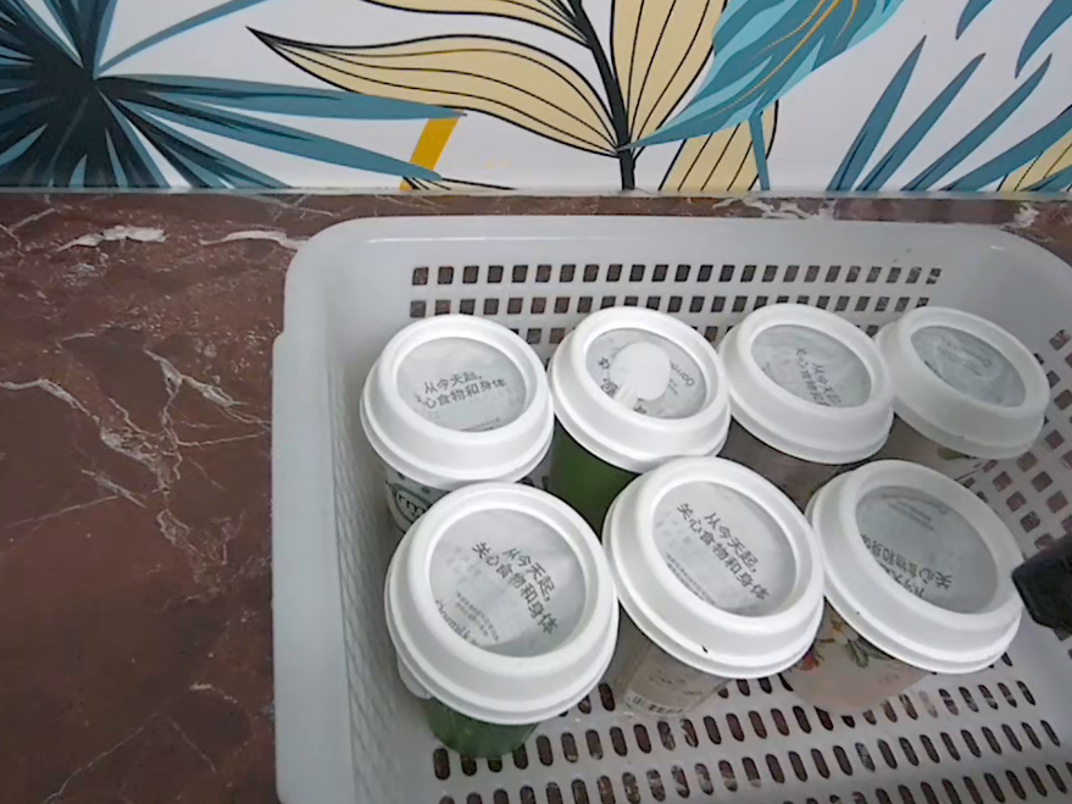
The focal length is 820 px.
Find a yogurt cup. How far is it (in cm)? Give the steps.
Position in the image: (710, 541)
Edges: (614, 587), (822, 584)
Size in pixels = sqrt((822 - 614)^2 + (587 - 584)^2) = 208 px
Actual size ≈ 6.6 cm
Depth = focal length * actual size / size in pixels = 820 * 6.6 / 208 = 26.0 cm
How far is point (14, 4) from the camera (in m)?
0.439
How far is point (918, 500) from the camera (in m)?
0.300
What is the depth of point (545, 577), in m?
0.260
